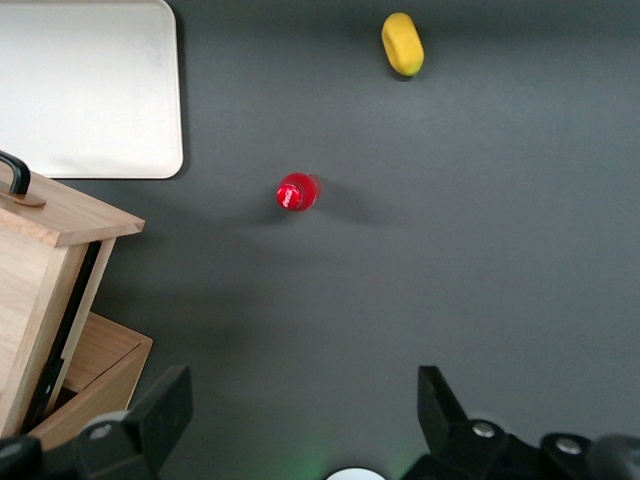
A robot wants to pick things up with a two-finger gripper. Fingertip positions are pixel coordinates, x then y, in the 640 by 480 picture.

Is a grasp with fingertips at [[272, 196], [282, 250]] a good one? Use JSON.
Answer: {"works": false, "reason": "slips"}

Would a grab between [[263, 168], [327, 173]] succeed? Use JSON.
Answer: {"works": false, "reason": "misses"}

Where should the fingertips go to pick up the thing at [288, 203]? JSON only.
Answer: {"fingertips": [[292, 167], [299, 223]]}

